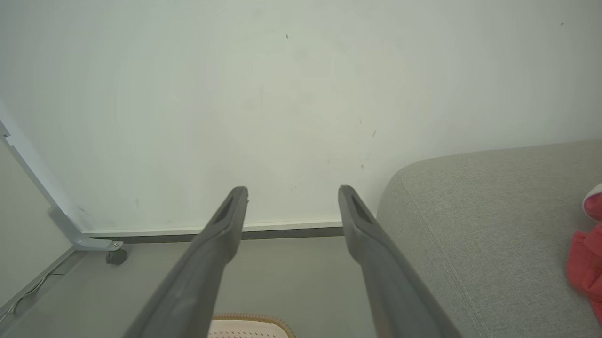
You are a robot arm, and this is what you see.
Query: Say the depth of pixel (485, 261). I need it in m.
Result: 0.243 m.
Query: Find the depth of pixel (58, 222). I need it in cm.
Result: 74.6 cm.
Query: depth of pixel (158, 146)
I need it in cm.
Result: 65.0 cm.
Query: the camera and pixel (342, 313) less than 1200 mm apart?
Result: Yes.
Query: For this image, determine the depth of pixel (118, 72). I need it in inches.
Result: 21.7 in.
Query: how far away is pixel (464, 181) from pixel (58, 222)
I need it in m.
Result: 1.176 m.
